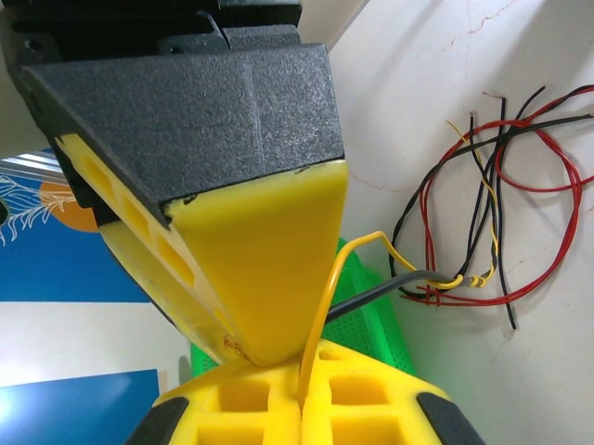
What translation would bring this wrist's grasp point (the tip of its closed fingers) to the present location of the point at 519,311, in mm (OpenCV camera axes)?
(209, 51, 250)

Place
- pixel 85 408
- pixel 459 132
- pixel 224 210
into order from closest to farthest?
pixel 224 210
pixel 459 132
pixel 85 408

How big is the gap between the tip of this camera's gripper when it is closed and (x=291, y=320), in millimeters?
29

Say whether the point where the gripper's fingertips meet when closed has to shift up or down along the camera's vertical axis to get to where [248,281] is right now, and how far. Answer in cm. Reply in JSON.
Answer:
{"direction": "up", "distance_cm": 2.5}

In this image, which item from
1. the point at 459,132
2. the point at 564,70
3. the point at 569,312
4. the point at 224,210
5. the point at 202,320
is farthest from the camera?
the point at 459,132

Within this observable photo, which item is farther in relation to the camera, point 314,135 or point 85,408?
point 85,408

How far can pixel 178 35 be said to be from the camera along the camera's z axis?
0.267ft

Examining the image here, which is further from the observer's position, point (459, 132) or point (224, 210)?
point (459, 132)

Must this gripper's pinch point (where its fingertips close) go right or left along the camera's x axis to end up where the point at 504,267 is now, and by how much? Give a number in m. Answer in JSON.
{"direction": "right", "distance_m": 0.203}

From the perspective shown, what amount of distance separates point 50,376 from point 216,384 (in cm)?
60.1

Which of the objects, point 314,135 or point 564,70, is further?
point 564,70

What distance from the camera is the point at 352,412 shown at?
6.1cm

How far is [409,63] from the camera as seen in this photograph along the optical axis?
1.577 ft

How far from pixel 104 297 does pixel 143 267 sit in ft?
2.05

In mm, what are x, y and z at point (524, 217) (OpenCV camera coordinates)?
(221, -4, 352)

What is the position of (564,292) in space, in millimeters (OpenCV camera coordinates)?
(236, 62, 319)

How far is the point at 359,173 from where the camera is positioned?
51.8 centimetres

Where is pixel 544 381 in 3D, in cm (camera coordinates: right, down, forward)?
(21.9, 14.2, 32.0)

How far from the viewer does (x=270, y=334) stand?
0.07 metres

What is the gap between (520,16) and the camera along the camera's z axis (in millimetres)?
384

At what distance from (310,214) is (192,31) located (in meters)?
0.05

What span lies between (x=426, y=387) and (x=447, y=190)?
0.38m

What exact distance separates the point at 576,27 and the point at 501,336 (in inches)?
11.94

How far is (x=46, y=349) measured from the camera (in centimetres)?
54.0

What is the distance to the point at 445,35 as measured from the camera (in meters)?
0.45

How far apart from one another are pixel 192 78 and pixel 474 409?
1.353 ft

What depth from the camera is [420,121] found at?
1.492 feet
